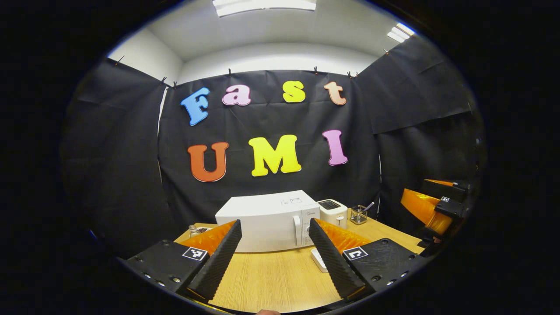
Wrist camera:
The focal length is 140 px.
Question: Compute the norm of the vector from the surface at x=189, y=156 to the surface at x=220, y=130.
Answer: 31.6 centimeters

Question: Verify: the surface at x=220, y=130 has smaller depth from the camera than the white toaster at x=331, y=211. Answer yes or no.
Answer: No

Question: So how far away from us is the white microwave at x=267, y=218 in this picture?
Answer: 46.2 centimeters

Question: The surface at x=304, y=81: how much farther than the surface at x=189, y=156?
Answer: 17.1 centimeters

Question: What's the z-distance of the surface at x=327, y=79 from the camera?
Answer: 106.7 centimeters

